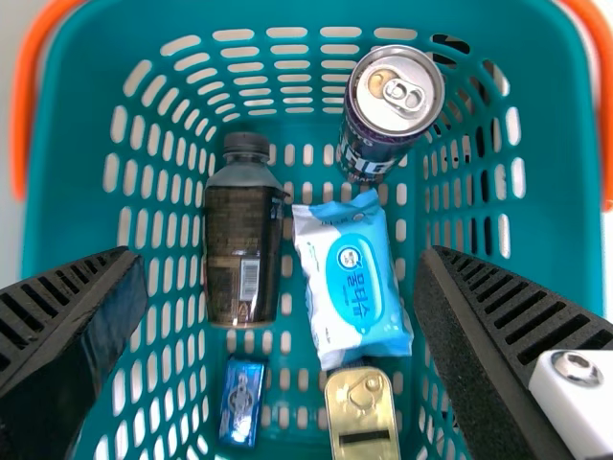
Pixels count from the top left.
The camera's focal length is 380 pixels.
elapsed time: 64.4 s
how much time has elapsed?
64.4 s
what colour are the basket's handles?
orange
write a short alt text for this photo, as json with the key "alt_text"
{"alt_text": "a gripper over a teal plastic basket holding a dark bottle, a drink can, a wipes pack and other small items"}
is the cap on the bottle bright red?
no, the cap is black
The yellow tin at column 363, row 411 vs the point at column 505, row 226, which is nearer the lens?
The point at column 505, row 226.
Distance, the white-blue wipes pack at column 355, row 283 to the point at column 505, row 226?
5.1 inches.
